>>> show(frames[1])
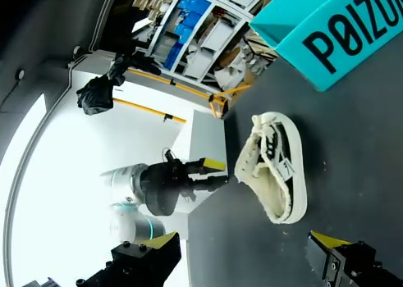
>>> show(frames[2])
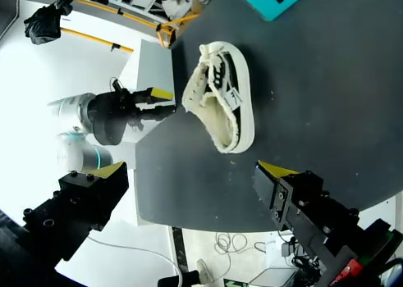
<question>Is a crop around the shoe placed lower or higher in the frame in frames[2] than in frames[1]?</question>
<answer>Higher.</answer>
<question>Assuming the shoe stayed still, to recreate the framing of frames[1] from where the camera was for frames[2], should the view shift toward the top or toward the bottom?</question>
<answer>Toward the top.</answer>
